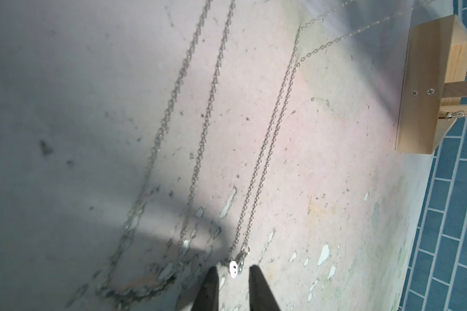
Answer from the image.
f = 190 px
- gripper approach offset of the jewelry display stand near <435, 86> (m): 0.18
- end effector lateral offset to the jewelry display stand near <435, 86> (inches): right by 10
